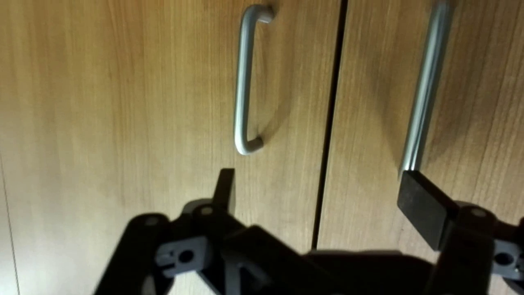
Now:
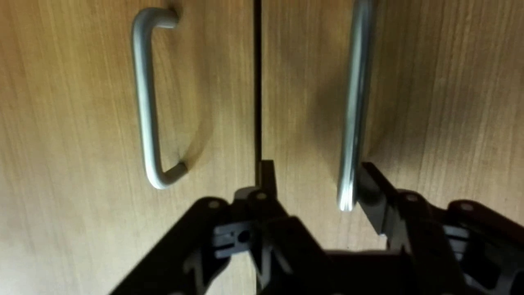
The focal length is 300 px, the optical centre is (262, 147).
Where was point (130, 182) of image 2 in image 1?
[213, 151]
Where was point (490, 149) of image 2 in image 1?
out of view
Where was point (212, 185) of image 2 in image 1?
[283, 159]
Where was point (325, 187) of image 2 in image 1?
[386, 170]
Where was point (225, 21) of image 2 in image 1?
[314, 19]
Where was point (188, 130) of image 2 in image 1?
[268, 109]
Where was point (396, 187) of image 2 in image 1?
[456, 175]
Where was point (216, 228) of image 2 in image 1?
on the gripper
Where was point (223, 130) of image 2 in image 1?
[299, 111]
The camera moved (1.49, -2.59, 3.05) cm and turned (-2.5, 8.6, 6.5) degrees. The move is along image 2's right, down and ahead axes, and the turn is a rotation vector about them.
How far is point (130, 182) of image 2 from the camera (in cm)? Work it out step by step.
Match in image 1: (213, 151)
Lens distortion: small
Corrected for the turn = (213, 151) rotated by (2.5, -8.6, -6.5) degrees = (165, 146)
Parallax in y = 146 - 182 = -36 px
Pixels from centre = 146 - 147 = -1 px
Depth = (focal length * move down - pixels from centre * move ahead) / parallax = (300 * (-2.59) - (-1) * 3.05) / (-36) = (-777 - (-3.05)) / (-36) = -773.95 / (-36) = 21.5 cm
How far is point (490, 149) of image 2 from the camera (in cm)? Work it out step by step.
Match in image 1: out of view, so can't triangulate
Depth: about 15.7 cm
